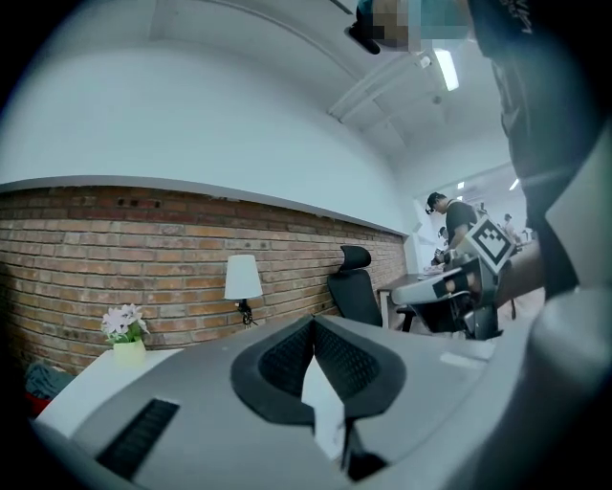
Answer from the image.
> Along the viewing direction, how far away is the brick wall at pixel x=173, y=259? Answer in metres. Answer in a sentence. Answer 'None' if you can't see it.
Its depth is about 0.49 m.
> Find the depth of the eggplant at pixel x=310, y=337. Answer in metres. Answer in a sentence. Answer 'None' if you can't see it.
None
